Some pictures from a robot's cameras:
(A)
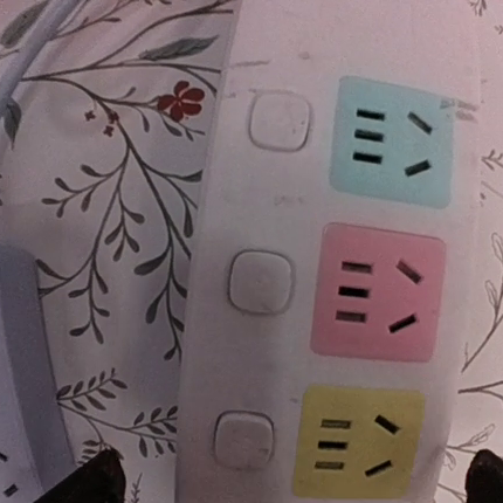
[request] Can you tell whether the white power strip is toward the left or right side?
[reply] right
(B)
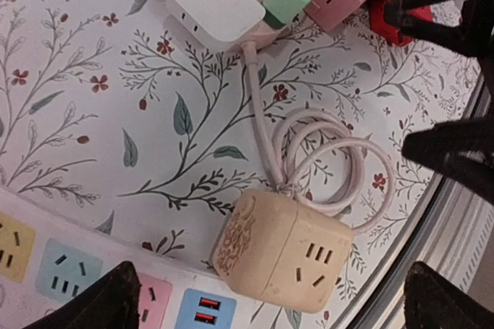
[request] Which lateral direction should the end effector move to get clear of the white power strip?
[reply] right
